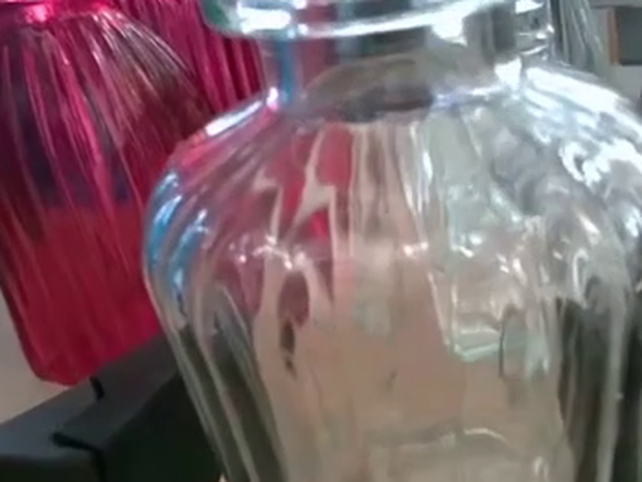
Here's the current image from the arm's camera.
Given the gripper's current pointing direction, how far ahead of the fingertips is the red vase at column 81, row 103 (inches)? approx. 1.1 in
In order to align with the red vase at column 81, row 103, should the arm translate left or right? left
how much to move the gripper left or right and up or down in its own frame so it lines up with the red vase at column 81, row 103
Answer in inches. left: 2.8 in, then up: 1.4 in
